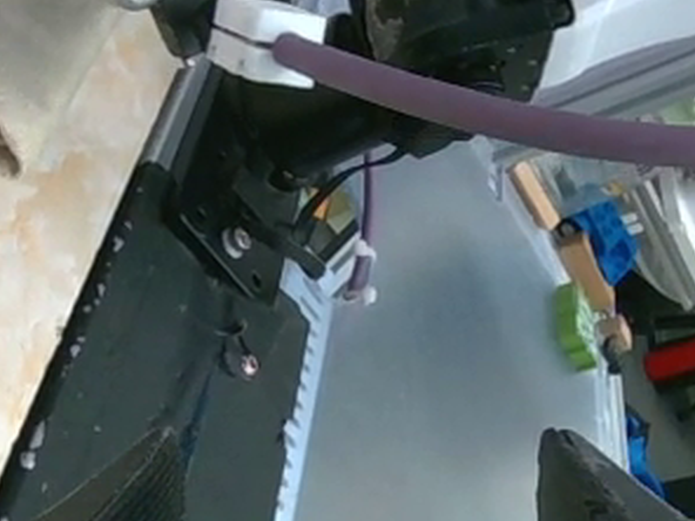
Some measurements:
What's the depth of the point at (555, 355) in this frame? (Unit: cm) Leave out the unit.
81.6
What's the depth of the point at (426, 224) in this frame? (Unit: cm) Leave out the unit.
65.8
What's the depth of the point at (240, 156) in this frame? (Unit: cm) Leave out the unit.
45.8
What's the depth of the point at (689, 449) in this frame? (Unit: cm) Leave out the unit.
524.7
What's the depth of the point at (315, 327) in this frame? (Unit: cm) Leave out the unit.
48.4
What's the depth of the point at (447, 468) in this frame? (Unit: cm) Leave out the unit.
56.5
